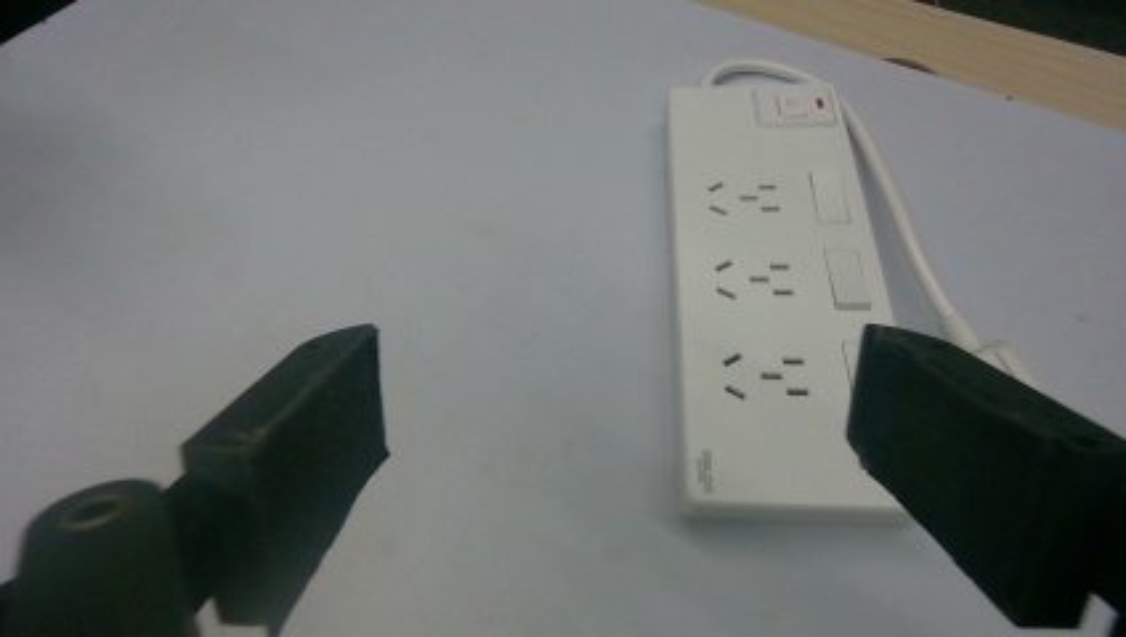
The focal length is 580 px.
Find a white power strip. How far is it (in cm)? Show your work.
Pixel: (779, 272)
Endpoints: (678, 309), (887, 301)
Span in pixels = sqrt((887 - 678)^2 + (309 - 301)^2) = 209 px
Actual span: about 8.4 cm
Depth = focal length * actual span / span in pixels = 580 * 8.4 / 209 = 23.3 cm
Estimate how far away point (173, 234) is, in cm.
31.4
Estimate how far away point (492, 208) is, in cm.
30.4
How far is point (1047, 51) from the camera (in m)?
0.352
